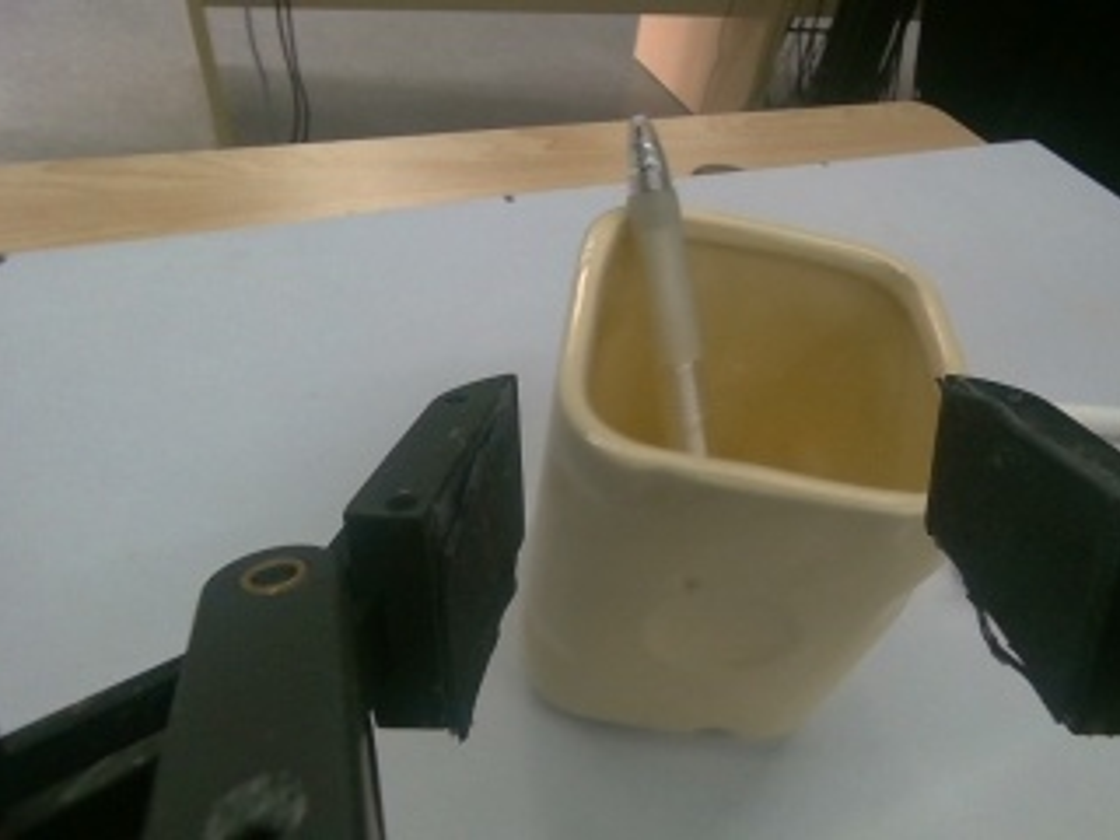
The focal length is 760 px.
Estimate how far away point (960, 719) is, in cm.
22.4
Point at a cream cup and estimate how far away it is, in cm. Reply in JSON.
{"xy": [733, 526], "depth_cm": 13.1}
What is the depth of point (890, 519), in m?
0.129
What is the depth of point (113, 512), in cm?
21.8
